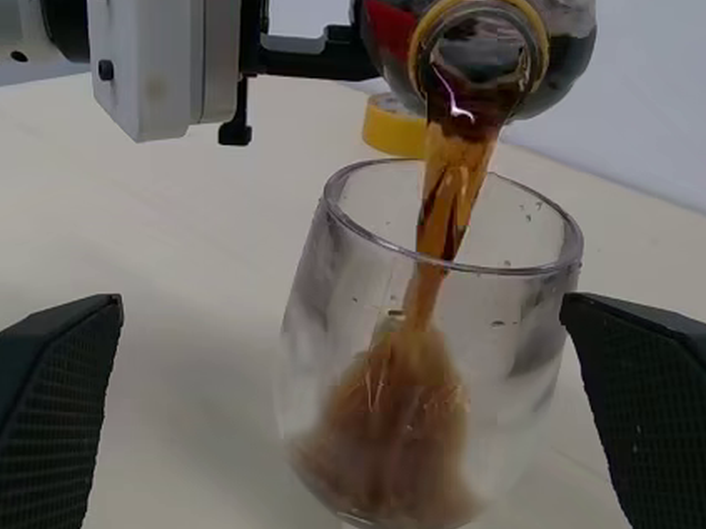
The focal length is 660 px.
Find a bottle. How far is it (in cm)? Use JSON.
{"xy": [493, 2], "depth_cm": 13.3}
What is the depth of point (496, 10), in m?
0.132
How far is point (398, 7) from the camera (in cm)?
15.5
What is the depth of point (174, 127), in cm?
16.7
